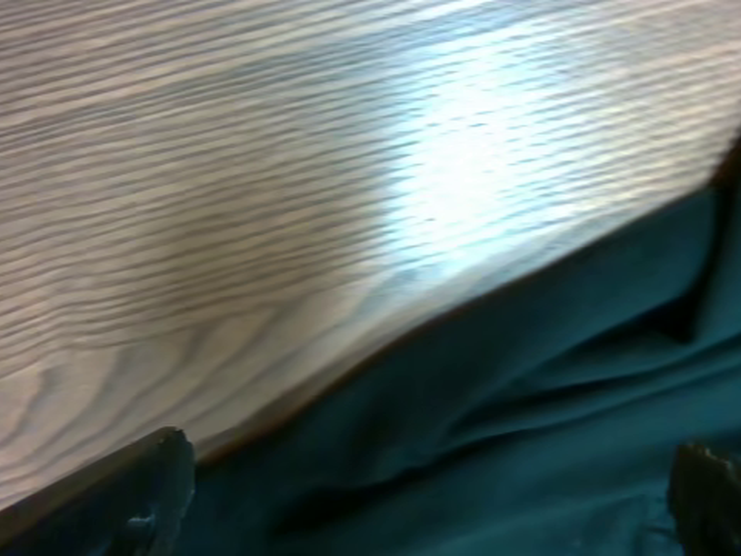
(1) How far is the black fabric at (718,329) in front of your fingers, counting only the direction they point? [mm]
Solution: Approximately 90 mm.
(2) Could you work out how far sideways the hand must move to line up with the black fabric? [mm]
Solution: For the black fabric: 108 mm right.
